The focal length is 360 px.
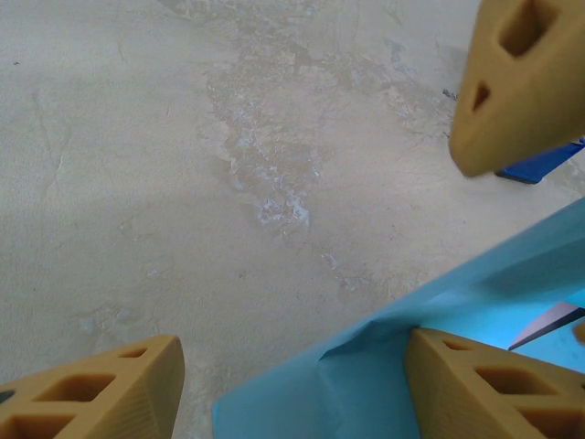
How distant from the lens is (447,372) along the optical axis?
0.07 m

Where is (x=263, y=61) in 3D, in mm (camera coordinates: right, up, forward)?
(-24, 148, 338)

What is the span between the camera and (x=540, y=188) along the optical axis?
16.18 inches

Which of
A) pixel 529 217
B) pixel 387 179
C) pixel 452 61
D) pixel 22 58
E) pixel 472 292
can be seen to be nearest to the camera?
pixel 472 292

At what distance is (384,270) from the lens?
0.930 feet

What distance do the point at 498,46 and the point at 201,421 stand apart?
0.702ft

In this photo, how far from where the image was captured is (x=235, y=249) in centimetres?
24.7

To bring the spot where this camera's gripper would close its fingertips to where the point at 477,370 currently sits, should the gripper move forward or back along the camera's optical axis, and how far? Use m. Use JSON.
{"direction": "back", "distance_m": 0.024}

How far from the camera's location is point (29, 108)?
23.8 cm

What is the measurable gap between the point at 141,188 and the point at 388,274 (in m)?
0.20

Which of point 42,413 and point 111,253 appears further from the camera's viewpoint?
point 111,253

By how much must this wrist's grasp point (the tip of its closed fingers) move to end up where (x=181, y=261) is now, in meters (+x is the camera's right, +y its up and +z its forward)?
(-0.070, 0.006, 0.137)

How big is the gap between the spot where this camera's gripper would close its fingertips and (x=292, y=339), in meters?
0.15

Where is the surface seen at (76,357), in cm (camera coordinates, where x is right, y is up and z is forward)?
(-11.4, -7.5, 18.9)

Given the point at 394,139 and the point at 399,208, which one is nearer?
the point at 399,208

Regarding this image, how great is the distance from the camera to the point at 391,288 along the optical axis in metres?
0.28

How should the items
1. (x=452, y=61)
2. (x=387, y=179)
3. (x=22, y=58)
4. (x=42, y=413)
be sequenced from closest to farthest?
(x=42, y=413)
(x=22, y=58)
(x=387, y=179)
(x=452, y=61)

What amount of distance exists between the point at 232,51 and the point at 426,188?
0.22 meters

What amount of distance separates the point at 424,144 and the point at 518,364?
33.2cm

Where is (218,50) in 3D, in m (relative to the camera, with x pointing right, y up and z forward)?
(-0.064, 0.152, 0.324)

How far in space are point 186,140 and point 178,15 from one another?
0.462 ft

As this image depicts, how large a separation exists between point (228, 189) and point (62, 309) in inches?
5.07

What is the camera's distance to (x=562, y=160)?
369mm

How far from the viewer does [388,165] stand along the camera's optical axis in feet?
1.10

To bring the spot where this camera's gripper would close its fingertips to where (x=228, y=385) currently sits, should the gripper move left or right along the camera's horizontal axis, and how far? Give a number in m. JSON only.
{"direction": "left", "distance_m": 0.037}

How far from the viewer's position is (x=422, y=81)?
0.42 metres

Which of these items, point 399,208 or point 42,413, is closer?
point 42,413
